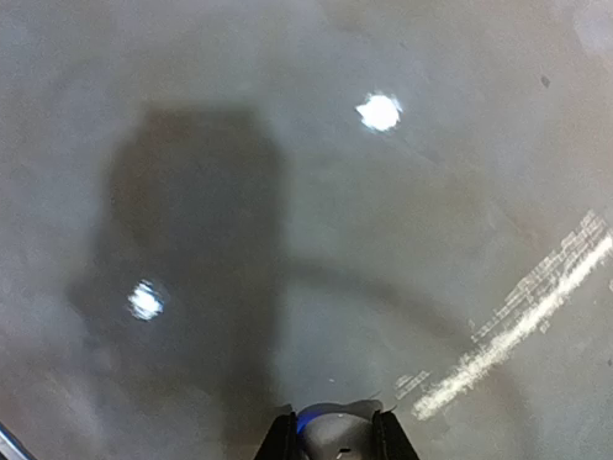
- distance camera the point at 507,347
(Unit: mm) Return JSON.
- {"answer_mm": 96}
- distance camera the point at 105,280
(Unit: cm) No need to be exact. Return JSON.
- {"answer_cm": 9}
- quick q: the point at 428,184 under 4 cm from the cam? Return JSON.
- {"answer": false}
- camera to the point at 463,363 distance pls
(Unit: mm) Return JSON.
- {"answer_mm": 96}
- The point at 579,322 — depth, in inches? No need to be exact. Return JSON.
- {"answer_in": 4}
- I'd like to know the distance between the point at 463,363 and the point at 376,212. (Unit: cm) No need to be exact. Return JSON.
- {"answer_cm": 4}
